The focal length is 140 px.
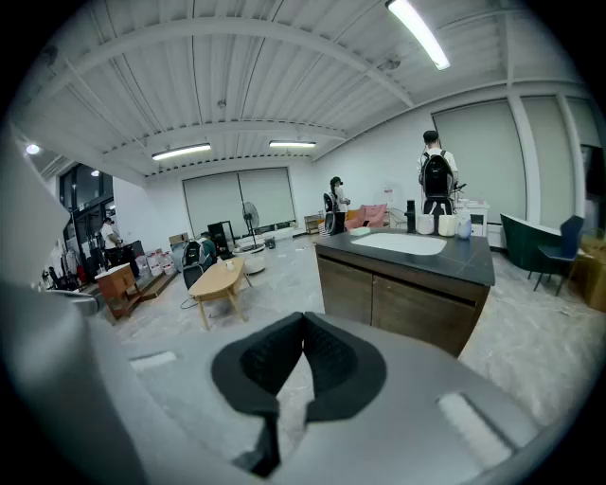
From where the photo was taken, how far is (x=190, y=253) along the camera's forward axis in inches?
70.63

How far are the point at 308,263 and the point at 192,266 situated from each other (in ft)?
6.066

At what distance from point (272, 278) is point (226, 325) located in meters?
1.058

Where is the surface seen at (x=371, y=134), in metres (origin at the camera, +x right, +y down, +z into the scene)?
(1.681, -2.682, 2.883)

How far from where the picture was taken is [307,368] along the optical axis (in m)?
0.794

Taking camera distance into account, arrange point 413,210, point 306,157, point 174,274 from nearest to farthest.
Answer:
point 413,210 → point 174,274 → point 306,157

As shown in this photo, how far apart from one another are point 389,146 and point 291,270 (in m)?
3.446

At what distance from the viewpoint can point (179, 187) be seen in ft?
10.799

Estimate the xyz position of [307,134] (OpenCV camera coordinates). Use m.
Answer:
(0.067, -2.518, 2.894)

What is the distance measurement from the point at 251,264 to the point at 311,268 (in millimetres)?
1053

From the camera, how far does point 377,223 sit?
91.52 inches

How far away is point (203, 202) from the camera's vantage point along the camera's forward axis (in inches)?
150.04

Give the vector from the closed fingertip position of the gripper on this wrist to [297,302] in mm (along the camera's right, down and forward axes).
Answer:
(-66, 625, 1392)

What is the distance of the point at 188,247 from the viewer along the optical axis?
180.2 cm

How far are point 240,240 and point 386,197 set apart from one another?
4.302 m

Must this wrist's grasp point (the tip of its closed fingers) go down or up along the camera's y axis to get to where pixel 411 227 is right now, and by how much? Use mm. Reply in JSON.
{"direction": "up", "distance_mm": 128}

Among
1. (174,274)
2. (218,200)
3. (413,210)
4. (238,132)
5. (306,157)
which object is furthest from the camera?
(306,157)

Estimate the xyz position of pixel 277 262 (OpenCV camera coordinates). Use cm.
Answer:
(-53.8, 44.2, 284.7)

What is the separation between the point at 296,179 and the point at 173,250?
179.42 inches

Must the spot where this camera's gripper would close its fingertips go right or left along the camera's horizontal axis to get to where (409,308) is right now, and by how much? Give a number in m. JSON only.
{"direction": "right", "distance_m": 0.371}

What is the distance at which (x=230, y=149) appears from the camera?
124.98 inches

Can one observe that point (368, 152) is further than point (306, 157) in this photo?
No

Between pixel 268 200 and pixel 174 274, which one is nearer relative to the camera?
pixel 174 274

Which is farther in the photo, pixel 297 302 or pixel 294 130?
pixel 294 130

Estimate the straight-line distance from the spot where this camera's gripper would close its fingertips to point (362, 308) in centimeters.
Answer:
63.4

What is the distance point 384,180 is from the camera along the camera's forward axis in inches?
117.31

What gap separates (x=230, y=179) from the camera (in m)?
4.102
